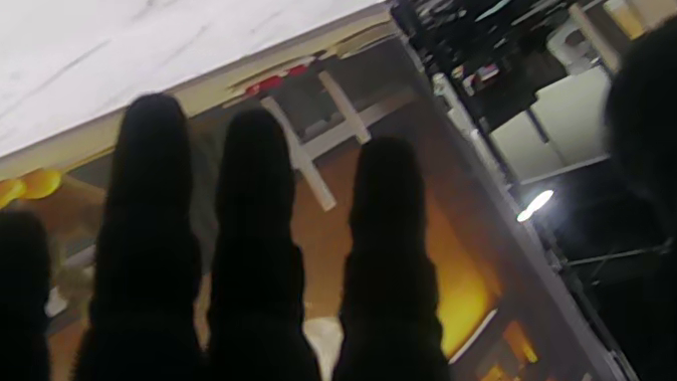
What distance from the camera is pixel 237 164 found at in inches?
4.46

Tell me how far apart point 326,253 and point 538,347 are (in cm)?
40.9

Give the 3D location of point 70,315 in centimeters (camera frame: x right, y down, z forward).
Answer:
(-29.0, 13.5, 57.2)

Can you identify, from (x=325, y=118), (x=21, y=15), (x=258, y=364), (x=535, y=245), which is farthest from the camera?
(x=535, y=245)

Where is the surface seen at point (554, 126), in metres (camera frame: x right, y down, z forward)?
(1.042, -0.321, 2.801)

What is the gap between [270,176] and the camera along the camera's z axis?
0.373 ft

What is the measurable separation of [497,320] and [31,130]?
78.5 cm

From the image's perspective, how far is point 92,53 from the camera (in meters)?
0.238

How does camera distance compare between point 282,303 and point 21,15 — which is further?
point 21,15

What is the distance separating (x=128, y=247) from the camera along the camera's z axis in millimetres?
93

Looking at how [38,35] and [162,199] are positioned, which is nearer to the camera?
[162,199]

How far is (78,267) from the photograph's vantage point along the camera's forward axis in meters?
0.584

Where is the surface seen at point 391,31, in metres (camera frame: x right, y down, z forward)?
(0.090, -0.280, 0.963)

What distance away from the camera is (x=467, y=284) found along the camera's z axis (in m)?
0.892

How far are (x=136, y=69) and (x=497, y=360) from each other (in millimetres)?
761

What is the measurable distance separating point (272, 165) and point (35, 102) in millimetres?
195

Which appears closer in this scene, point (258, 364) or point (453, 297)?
point (258, 364)

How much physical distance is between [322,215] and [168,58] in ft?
1.633

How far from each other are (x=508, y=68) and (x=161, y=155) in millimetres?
2552

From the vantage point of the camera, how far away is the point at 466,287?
0.892 metres

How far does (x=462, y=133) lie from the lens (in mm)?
991

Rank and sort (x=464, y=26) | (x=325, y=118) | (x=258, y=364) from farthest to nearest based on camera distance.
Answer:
(x=464, y=26) → (x=325, y=118) → (x=258, y=364)

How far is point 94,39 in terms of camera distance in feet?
0.747
